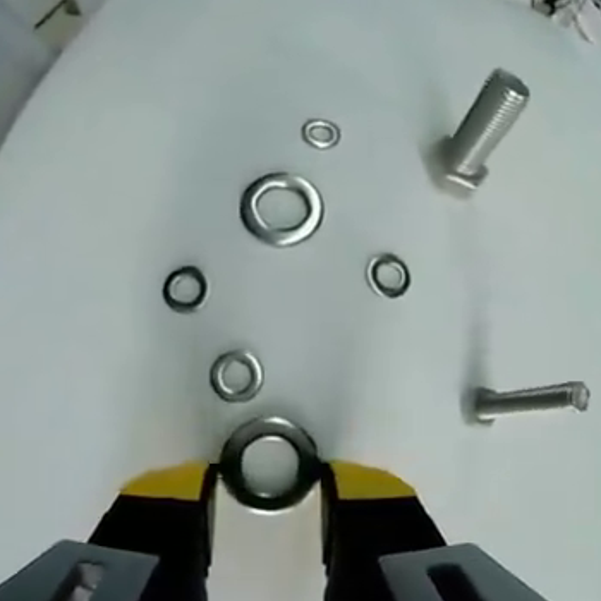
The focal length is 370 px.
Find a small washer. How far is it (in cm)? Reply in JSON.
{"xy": [239, 358], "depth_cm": 13.3}
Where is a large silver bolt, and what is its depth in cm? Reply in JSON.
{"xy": [502, 100], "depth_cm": 9.8}
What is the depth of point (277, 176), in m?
0.155
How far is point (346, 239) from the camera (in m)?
0.146
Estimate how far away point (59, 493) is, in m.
0.119
